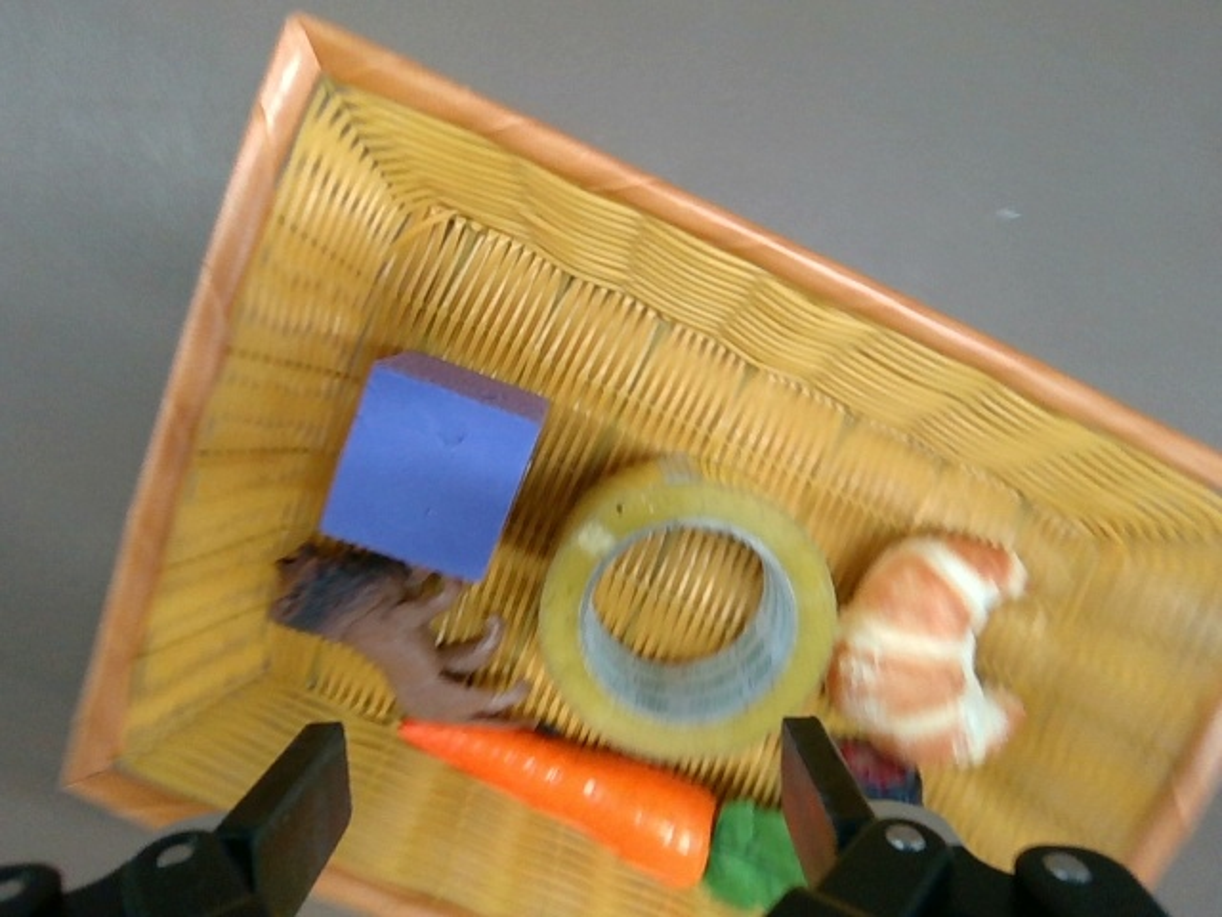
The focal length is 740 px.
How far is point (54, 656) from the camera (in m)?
0.322
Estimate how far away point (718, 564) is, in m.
0.327
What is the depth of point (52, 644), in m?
0.321
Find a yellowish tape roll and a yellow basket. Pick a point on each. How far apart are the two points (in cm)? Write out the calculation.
Yellowish tape roll: pixel (669, 711), depth ≈ 29.5 cm
Yellow basket: pixel (401, 214), depth ≈ 28.2 cm
Offset across the image ≈ 22.0 cm
Depth offset = 29.5 − 28.2 = 1.3 cm
Straight-line distance = √(offset across the image² + depth offset²) = √(22.0² + 1.3²) = 22.0 cm
